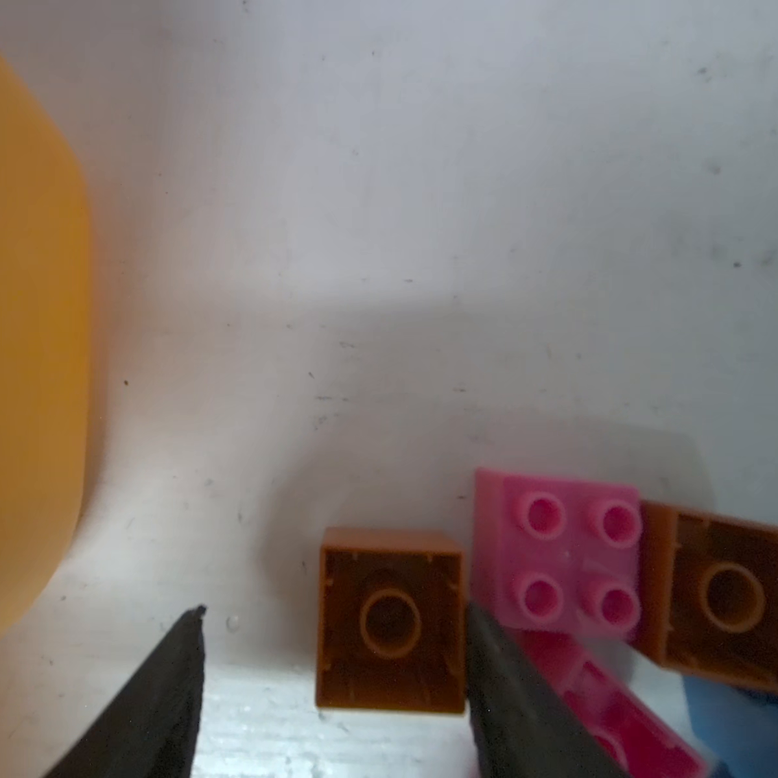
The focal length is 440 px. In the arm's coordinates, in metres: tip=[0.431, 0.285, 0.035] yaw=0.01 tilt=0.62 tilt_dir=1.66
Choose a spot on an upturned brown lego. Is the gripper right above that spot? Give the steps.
Upturned brown lego: pixel (389, 620)
Spot straight below the gripper: (339, 624)
Offset right in the picture ≈ 0.012 m
Offset up in the picture ≈ 0.001 m
Picture right, in the arm's axes = (cos(yaw), sin(yaw)) = (cos(0.01), sin(0.01)) = (1.000, 0.010)
Picture up, in the arm's axes = (-sin(yaw), cos(yaw)) = (-0.010, 1.000)
Move = offset right × picture right + offset up × picture up = 0.012 × (1.000, 0.010) + 0.001 × (-0.010, 1.000) = (0.012, 0.001) m
Target = tip + move = (0.431, 0.285) + (0.012, 0.001) = (0.443, 0.286) m
Length of the move = √(0.012² + 0.001²) = 0.012 m
Lined up (within 0.02 m)? 0.012 < 0.02, so yes
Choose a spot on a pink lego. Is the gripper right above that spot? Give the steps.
Pink lego: pixel (558, 552)
Spot straight below the gripper: (339, 624)
Offset right in the picture ≈ 0.050 m
Offset up in the picture ≈ 0.015 m
Picture right, in the arm's axes = (cos(yaw), sin(yaw)) = (cos(0.01), sin(0.01)) = (1.000, 0.010)
Picture up, in the arm's axes = (-sin(yaw), cos(yaw)) = (-0.010, 1.000)
Move = offset right × picture right + offset up × picture up = 0.050 × (1.000, 0.010) + 0.015 × (-0.010, 1.000) = (0.050, 0.015) m
Target = tip + move = (0.431, 0.285) + (0.050, 0.015) = (0.481, 0.300) m
Length of the move = √(0.050² + 0.015²) = 0.052 m
Lined up (within 0.02 m)? 0.052 ≥ 0.02, so no
